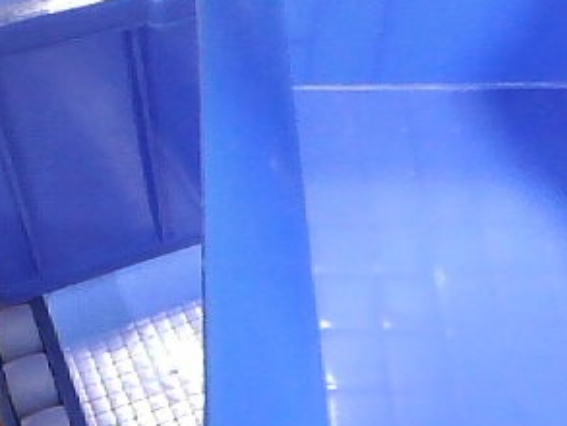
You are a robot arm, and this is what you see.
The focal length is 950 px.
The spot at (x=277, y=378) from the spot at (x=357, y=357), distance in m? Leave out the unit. 0.165
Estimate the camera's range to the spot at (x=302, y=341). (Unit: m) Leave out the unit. 0.152
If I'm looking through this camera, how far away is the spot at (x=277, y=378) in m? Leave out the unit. 0.137
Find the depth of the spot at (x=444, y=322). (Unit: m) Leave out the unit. 0.311
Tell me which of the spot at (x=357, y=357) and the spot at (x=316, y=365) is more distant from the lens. spot at (x=357, y=357)
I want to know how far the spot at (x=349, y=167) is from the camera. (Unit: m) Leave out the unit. 0.344
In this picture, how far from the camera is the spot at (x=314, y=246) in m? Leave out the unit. 0.320
